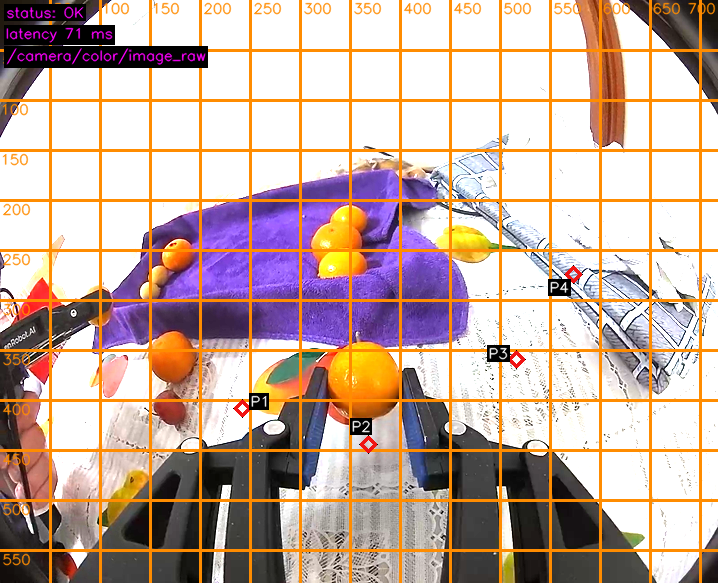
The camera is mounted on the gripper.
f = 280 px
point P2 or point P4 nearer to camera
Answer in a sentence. In the depth comparison of point P2 and point P4, the closer one is point P2.
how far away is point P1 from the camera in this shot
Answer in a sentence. The estimated depth of point P1 from the camera is 15.1 cm.
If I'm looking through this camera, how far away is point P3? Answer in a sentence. Point P3 lies at roughly 14.2 cm from the camera.
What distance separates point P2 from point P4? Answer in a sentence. From point P2 to point P4 it is 17.0 cm.
